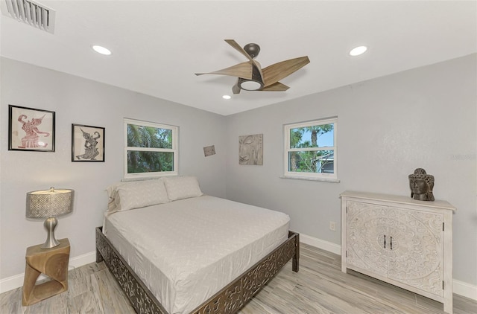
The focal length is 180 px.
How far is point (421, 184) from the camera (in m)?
1.875
